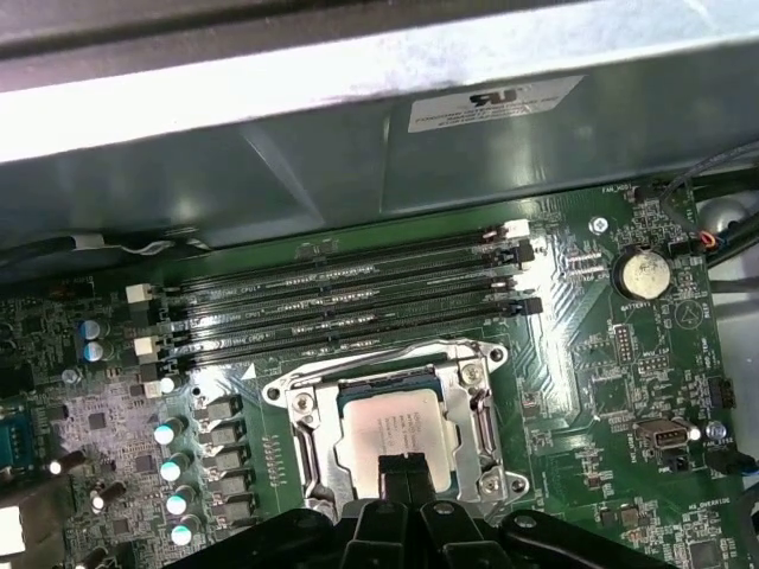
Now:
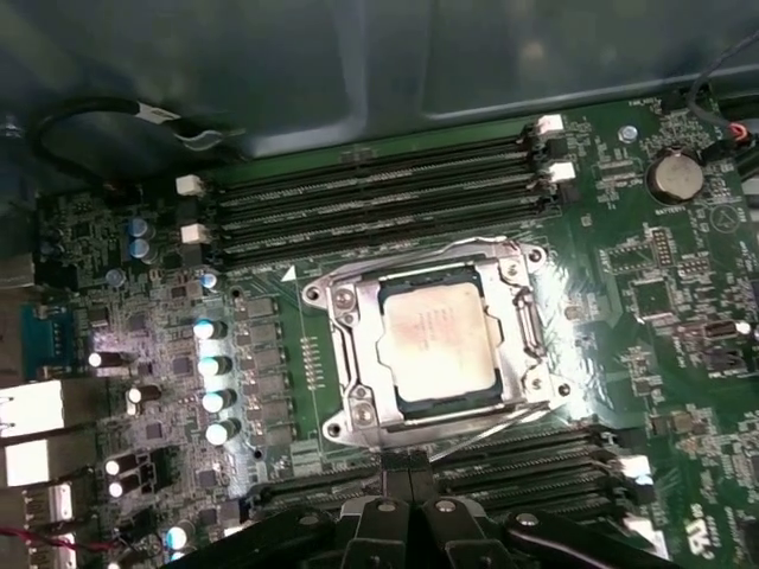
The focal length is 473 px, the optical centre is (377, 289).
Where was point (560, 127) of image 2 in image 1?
[526, 232]
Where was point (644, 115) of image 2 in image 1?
[617, 204]
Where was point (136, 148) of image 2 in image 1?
[81, 258]
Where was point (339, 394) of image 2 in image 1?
[301, 493]
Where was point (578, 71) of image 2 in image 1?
[547, 177]
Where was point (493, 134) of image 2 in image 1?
[460, 225]
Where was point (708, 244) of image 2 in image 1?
[670, 341]
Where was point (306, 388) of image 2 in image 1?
[269, 484]
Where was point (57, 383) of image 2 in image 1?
[15, 509]
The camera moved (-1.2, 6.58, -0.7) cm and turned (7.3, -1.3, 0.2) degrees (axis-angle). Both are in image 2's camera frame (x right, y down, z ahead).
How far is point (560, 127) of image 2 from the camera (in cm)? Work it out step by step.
In image 1: (526, 232)
Lens distortion: small
Corrected for the turn = (526, 232) rotated by (-7.3, 1.3, -0.2) degrees = (537, 292)
Disparity in y = 292 − 127 = 165 px
Pixels from centre = 292 − 289 = 3 px
Depth = (focal length × move down − pixels from centre × move ahead) ÷ disparity = (473 × 6.58 − 3 × (-0.7)) ÷ 165 = (3112.34 − (-2.1)) ÷ 165 = 3114.44 ÷ 165 = 18.9 cm
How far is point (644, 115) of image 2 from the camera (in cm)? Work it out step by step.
In image 1: (617, 204)
Lens distortion: small
Corrected for the turn = (617, 204) rotated by (-7.3, 1.3, -0.2) degrees = (627, 264)
Disparity in y = 264 − 115 = 149 px
Pixels from centre = 264 − 289 = -25 px
Depth = (focal length × move down − pixels from centre × move ahead) ÷ disparity = (473 × 6.58 − (-25) × (-0.7)) ÷ 149 = (3112.34 − 17.5) ÷ 149 = 3094.84 ÷ 149 = 20.8 cm
